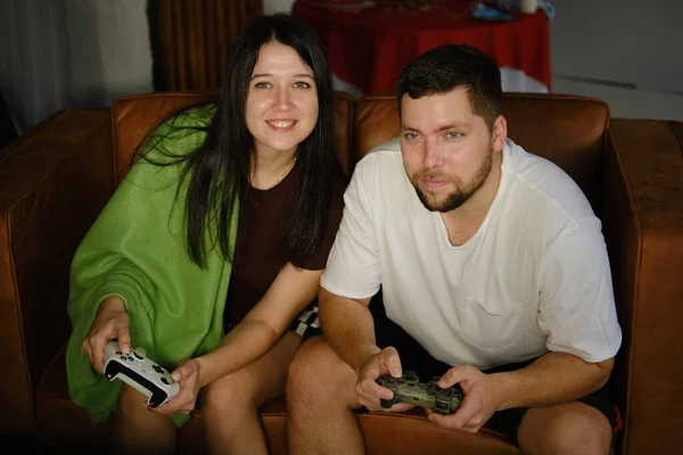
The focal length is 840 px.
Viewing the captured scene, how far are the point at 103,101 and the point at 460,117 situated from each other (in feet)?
6.65

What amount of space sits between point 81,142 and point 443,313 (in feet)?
2.93

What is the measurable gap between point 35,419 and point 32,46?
1605 millimetres

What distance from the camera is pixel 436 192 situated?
142 cm

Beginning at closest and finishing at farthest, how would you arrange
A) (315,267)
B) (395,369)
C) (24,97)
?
(395,369) < (315,267) < (24,97)

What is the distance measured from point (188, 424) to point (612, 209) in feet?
2.96

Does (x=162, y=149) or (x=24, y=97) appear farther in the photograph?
(x=24, y=97)

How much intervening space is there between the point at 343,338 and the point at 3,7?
1957mm

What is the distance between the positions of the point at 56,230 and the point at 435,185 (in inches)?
31.6

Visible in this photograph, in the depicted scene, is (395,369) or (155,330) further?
(155,330)

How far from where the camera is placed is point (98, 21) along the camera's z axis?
2.99 metres

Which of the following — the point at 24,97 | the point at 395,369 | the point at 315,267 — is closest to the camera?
the point at 395,369

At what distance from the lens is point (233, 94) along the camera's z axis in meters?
1.61

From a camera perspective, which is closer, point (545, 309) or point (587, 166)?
point (545, 309)

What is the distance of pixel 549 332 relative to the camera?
1.43 meters

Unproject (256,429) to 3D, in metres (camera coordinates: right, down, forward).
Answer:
(-0.15, 0.37, 1.54)

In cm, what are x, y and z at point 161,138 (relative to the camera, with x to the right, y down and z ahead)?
(-37, -18, 173)

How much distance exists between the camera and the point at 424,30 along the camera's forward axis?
2.88 meters

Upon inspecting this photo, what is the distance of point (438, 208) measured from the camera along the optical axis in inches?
56.4

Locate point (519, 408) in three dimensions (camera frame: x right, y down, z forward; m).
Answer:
(0.30, 0.31, 1.44)

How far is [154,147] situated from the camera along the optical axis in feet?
5.64

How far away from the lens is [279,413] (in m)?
1.57

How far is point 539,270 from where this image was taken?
1402 millimetres
